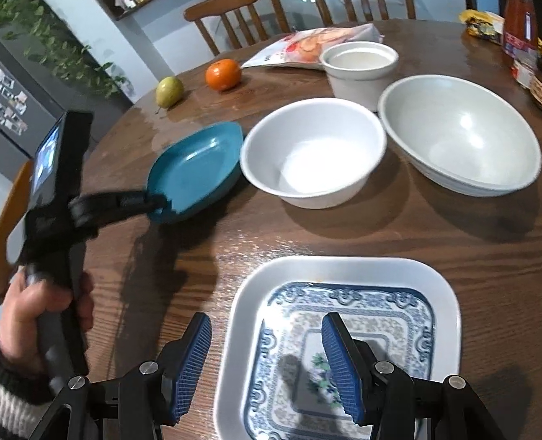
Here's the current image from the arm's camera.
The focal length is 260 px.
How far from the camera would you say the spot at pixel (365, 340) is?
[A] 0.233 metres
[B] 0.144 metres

[B] 0.144 metres

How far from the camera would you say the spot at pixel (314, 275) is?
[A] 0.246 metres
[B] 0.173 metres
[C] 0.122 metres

[B] 0.173 metres

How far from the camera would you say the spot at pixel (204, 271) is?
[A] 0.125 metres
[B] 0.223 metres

[B] 0.223 metres

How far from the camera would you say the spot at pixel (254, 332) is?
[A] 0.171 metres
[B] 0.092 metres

[A] 0.171 metres

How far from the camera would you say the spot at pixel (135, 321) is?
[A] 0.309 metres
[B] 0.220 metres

[B] 0.220 metres

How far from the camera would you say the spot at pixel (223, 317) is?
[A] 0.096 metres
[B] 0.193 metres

[B] 0.193 metres

